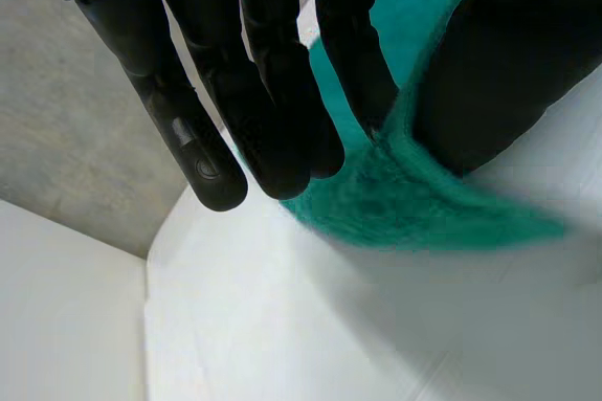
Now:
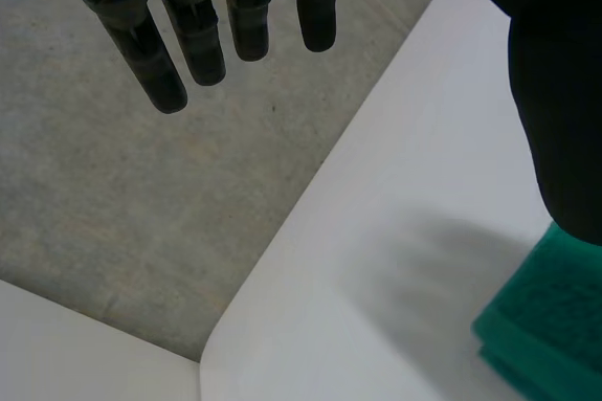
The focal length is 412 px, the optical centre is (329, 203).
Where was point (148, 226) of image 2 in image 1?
[90, 130]
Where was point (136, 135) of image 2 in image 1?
[73, 38]
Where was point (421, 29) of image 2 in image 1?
out of view
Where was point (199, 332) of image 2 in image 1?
[145, 233]
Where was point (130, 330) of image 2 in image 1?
[78, 229]
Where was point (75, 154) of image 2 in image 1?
[10, 54]
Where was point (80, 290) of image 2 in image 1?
[25, 190]
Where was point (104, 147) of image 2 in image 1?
[40, 48]
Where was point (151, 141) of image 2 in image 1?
[88, 46]
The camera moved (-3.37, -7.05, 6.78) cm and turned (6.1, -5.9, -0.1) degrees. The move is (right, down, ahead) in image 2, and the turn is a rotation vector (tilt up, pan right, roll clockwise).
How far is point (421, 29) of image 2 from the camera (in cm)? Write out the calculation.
Match in image 1: out of view, so can't triangulate
Depth by eye ≈ 56.3 cm
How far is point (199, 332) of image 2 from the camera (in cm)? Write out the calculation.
Match in image 1: (145, 233)
Lens distortion: small
Without the rotation = (145, 233) rotated by (-6.1, 5.9, 0.1) degrees = (192, 275)
Disparity in y = 275 - 332 = -57 px
Pixels from centre = 275 - 203 = 72 px
Depth = (focal length * move down - pixels from centre * move ahead) / disparity = (412 * (-7.05) - 72 * 6.78) / (-57) = (-2904.6 - 488.16) / (-57) = -3392.76 / (-57) = 59.5 cm
